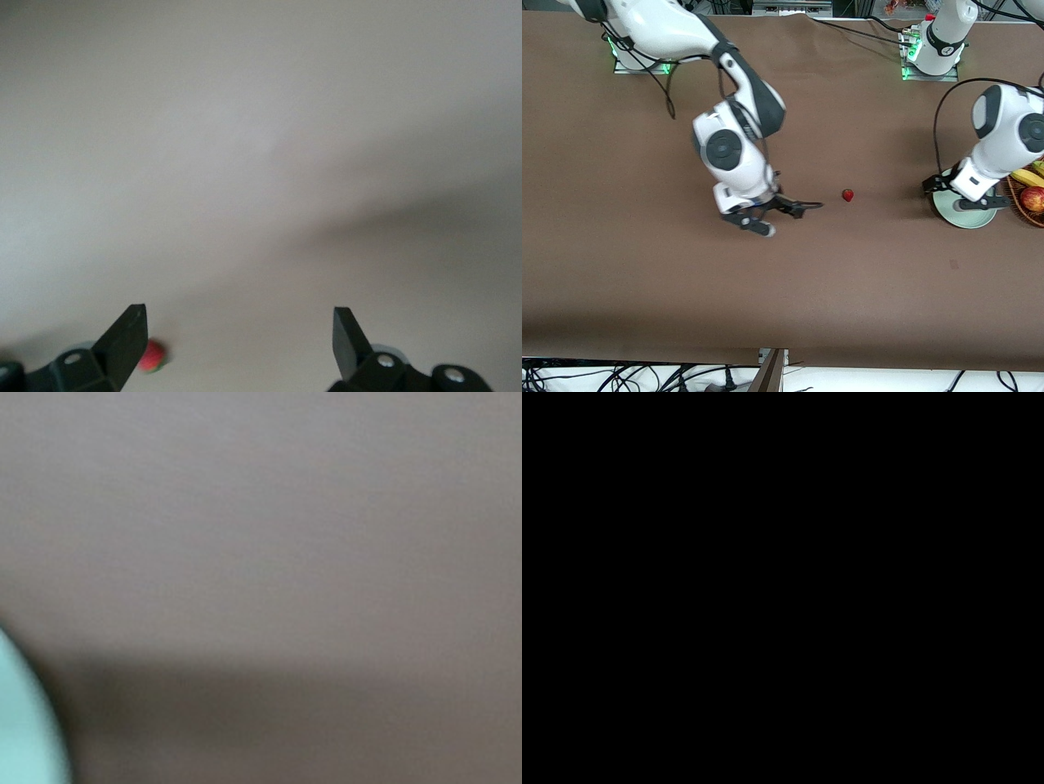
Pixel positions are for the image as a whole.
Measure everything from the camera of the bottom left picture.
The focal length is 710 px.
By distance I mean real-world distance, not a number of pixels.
- point (401, 442) → point (147, 433) length: 9.8 cm.
- point (147, 433) depth estimate: 27.3 cm.
- point (401, 442) distance to camera: 28.4 cm.
- point (276, 773) distance from viewpoint: 28.5 cm.
